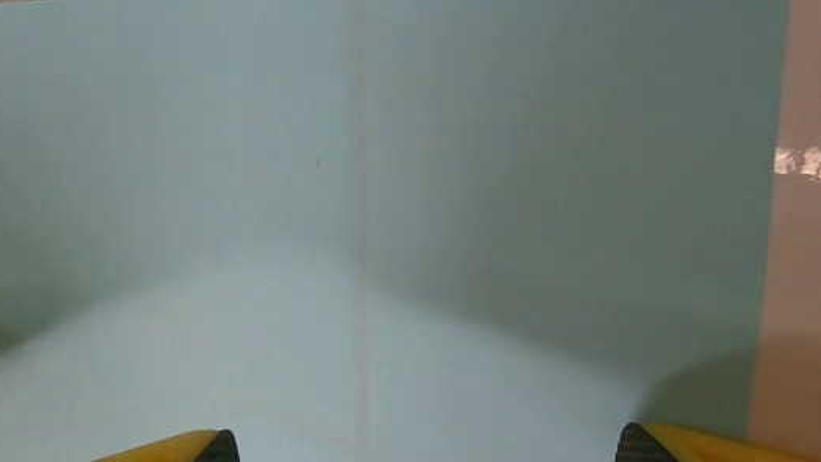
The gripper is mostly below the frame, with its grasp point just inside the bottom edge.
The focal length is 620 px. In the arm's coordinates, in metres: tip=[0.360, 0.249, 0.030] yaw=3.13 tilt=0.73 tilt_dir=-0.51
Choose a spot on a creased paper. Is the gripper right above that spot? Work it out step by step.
Creased paper: at (372, 209)
Where the gripper would land: (496, 414)
Offset right in the picture: about -0.026 m
Offset up in the picture: about 0.035 m
Picture right, in the arm's axes = (cos(yaw), sin(yaw)) = (cos(3.13), sin(3.13)) = (-1.000, 0.012)
Picture up, in the arm's axes = (-sin(yaw), cos(yaw)) = (-0.012, -1.000)
Move = offset right * picture right + offset up * picture up = -0.026 * (-1.000, 0.012) + 0.035 * (-0.012, -1.000) = (0.026, -0.035) m
New position = tip + move = (0.360, 0.249) + (0.026, -0.035) = (0.386, 0.214) m
Length of the move = sqrt(0.026^2 + (-0.035)^2) = 0.044 m
Lined up (within 0.02 m)? 0.044 >= 0.02, so no
